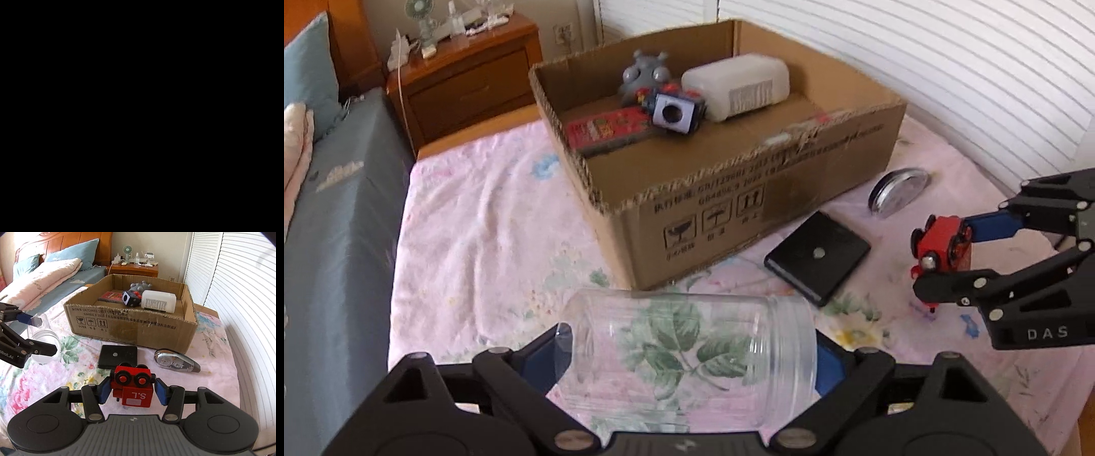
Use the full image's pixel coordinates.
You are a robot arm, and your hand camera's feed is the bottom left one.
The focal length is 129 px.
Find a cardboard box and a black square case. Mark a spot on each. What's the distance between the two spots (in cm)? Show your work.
Cardboard box: pixel (134, 330), depth ≈ 22.3 cm
Black square case: pixel (118, 357), depth ≈ 22.5 cm
Difference in the image plane ≈ 5.5 cm
Depth difference = 22.5 - 22.3 = 0.2 cm
Total distance = √(difference in the image plane² + depth difference²) = √(5.5² + 0.2²) = 5.5 cm
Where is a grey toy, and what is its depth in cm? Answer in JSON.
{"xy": [141, 286], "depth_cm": 34.1}
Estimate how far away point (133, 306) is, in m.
0.318
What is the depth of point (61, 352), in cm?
23.6
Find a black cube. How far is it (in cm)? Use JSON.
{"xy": [130, 299], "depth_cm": 29.4}
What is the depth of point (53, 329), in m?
0.285
